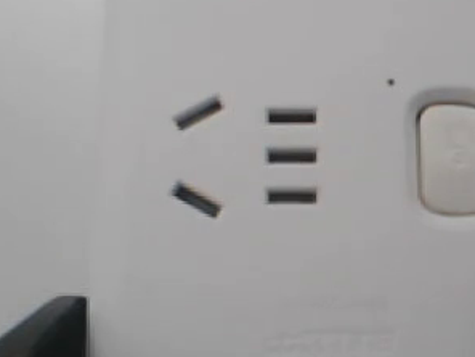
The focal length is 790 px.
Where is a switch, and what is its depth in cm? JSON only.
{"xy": [456, 158], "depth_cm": 11.4}
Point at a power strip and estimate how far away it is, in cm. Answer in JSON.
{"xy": [331, 303], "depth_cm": 10.7}
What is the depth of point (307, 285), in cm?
10.8
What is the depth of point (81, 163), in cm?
14.4
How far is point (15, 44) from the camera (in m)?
0.149
